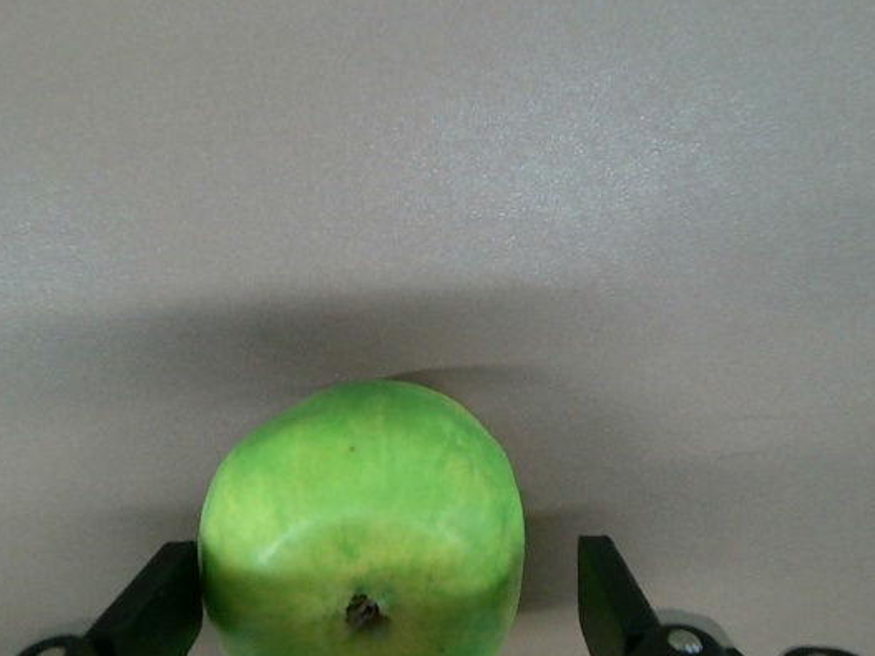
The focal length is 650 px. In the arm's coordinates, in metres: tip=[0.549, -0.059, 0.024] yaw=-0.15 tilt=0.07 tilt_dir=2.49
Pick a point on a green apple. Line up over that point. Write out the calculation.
Green apple: pixel (362, 572)
Going straight down, the gripper lands at: (389, 550)
Offset right in the picture ~ -0.002 m
Offset up in the picture ~ 0.011 m (measured parallel to the ground, though from here the point appears below the landing spot)
Picture right, in the arm's axes = (cos(yaw), sin(yaw)) = (cos(-0.15), sin(-0.15)) = (0.989, -0.149)
Picture up, in the arm's axes = (-sin(yaw), cos(yaw)) = (0.149, 0.989)
Move = offset right * picture right + offset up * picture up = -0.002 * (0.989, -0.149) + 0.011 * (0.149, 0.989) = (0.000, 0.011) m
New position = tip + move = (0.549, -0.059) + (0.000, 0.011) = (0.549, -0.048) m
Distance to move = sqrt(0.000**2 + 0.011**2) = 0.011 m
Lined up before moving (within 0.02 m)? 0.011 < 0.02, so yes
